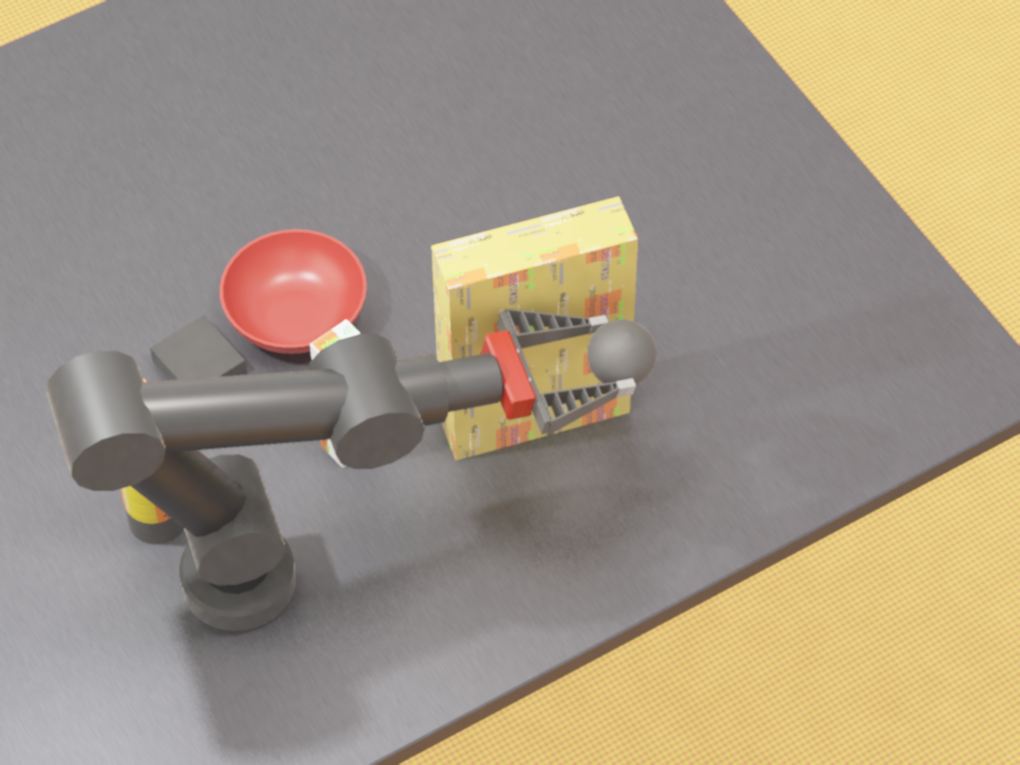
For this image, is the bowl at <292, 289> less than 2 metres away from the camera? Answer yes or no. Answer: No.
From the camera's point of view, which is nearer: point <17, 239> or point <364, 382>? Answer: point <364, 382>
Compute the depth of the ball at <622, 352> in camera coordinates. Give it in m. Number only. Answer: 2.78
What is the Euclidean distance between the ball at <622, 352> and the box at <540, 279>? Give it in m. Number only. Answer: 0.10
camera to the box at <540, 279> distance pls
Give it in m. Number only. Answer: 2.80
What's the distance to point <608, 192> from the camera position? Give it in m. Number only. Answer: 3.20
